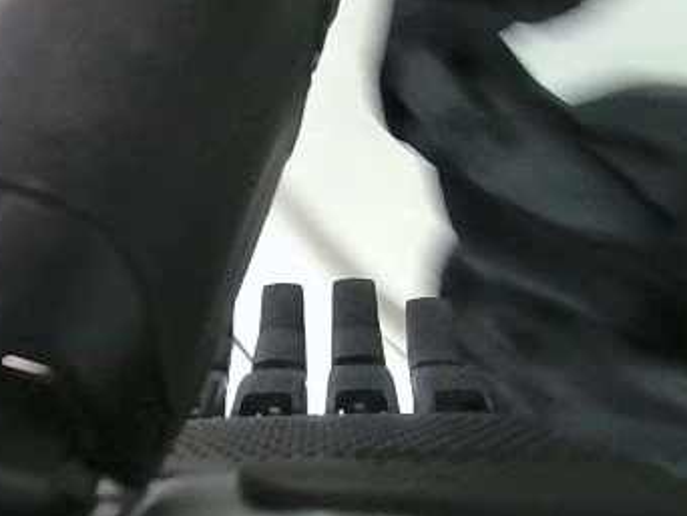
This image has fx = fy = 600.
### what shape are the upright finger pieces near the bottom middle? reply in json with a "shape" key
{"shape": "roughly rectangular, slightly tapered toward the top"}

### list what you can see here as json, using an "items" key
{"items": ["black robot hand with fingers", "dark fabric", "large dark smooth object on the left", "bright white background"]}

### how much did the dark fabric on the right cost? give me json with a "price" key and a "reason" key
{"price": null, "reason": "can't tell the price from a photo"}

### Check which of the point at column 17, row 173 and the point at column 663, row 199 is farther from the camera.
point at column 663, row 199

### the black cloth at column 645, row 229 further than 20cm from cam
Yep

